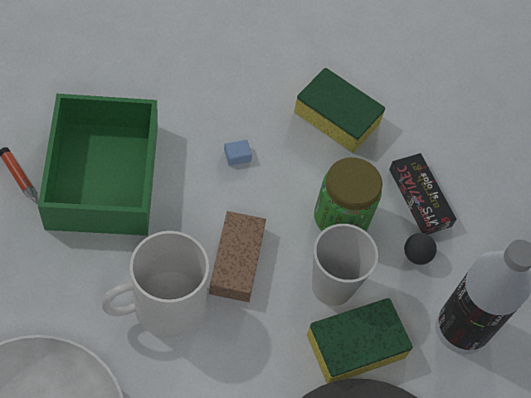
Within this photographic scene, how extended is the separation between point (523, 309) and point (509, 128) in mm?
272

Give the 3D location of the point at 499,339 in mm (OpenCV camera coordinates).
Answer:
(281, 169, 1033)

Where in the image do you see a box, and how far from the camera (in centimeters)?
(422,194), 109.8 centimeters

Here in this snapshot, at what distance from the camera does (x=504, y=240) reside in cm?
110.2

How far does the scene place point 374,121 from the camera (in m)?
1.132

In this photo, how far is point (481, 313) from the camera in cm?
91.9

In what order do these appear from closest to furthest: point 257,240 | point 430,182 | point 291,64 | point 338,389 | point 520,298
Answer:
1. point 520,298
2. point 338,389
3. point 257,240
4. point 430,182
5. point 291,64

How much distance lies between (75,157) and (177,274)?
210mm

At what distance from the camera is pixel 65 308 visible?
3.284 feet

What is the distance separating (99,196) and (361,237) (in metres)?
0.334

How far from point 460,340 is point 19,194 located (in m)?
0.563

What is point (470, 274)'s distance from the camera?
3.000 ft

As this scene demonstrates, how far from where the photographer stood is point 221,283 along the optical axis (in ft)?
3.296

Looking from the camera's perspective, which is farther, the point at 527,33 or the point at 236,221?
the point at 527,33

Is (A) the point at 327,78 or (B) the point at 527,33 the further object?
(B) the point at 527,33

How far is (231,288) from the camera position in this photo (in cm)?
100.3

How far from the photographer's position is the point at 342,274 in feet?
3.450

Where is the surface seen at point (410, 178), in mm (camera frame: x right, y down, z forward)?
(187, -26, 1108)
